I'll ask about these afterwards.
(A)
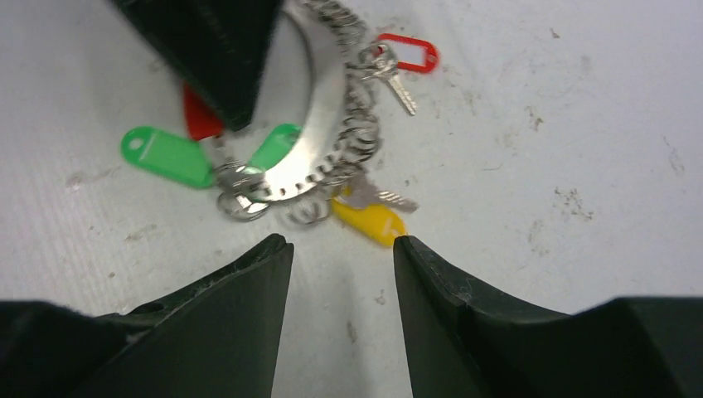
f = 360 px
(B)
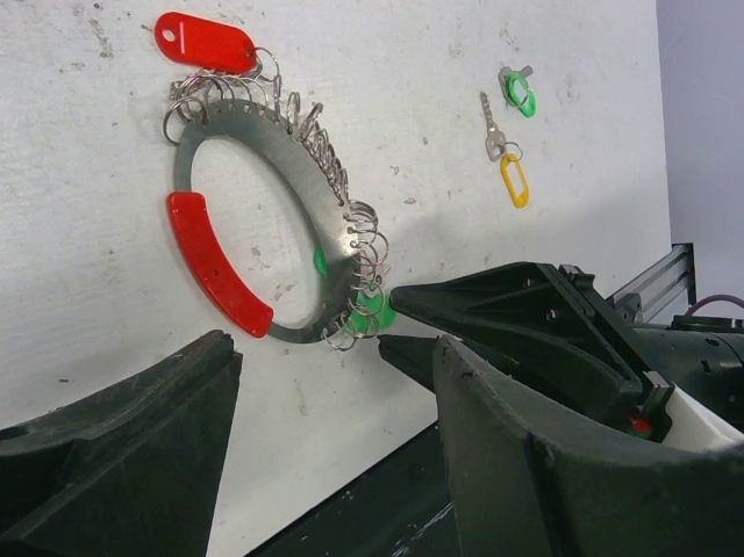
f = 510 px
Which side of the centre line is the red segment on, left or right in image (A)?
left

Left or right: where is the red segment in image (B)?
left

